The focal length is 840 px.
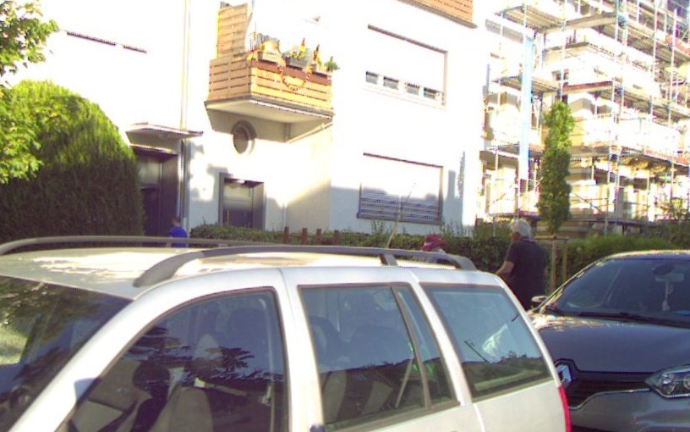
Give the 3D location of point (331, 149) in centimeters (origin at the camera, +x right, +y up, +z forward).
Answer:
(-38, 145, 1967)

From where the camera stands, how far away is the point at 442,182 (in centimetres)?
2328

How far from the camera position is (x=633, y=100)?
3114 cm

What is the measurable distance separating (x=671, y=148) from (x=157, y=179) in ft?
68.3

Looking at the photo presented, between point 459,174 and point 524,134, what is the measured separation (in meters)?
3.94

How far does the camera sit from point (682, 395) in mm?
5309

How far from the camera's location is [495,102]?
92.4 feet

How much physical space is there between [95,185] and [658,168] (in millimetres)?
26068

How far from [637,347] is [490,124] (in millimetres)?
22747

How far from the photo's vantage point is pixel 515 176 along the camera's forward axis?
29.3m

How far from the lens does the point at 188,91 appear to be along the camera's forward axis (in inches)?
707

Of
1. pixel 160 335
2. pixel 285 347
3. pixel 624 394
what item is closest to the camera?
pixel 160 335

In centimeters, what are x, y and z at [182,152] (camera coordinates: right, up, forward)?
(-349, 131, 1783)

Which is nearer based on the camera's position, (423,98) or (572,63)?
(423,98)

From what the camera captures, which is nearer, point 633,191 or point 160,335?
point 160,335

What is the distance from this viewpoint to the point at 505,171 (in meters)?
29.6

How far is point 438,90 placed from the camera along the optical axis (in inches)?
908

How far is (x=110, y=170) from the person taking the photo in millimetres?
12410

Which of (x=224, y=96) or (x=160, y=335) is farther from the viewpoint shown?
(x=224, y=96)

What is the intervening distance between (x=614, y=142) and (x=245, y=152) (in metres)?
13.5

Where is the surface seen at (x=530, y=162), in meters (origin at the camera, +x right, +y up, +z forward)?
(5.37, 1.51, 27.12)

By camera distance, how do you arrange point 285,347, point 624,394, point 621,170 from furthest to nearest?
point 621,170
point 624,394
point 285,347

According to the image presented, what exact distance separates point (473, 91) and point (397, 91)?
20.3 ft
